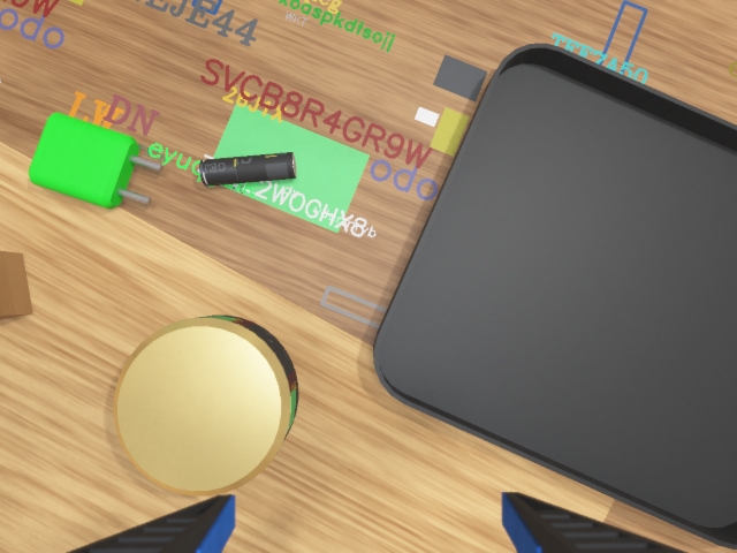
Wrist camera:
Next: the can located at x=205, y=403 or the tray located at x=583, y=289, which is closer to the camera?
The can.
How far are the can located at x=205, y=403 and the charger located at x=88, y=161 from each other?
Roughly 14.0 cm.
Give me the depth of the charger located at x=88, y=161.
Roughly 23.7 cm.
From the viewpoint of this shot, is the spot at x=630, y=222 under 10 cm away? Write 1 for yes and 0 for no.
0
